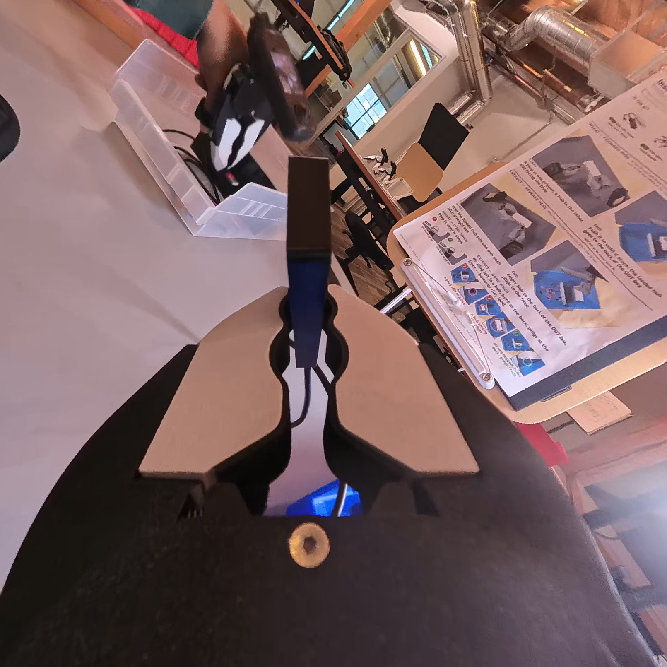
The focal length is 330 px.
The estimated depth of the surface at 494,78 from the camera is 473 cm.
The camera's distance to the surface at 150,184 comes out to 37 cm.
The surface at 477,265 appears at a camera distance of 49 cm.
The depth of the surface at 576,116 exceeds that of the surface at 205,150 by 350 cm.
From the viewpoint of this photo, the surface at 292,200 is 8 cm away.
The distance from the camera to the surface at 395,660 is 4 cm.
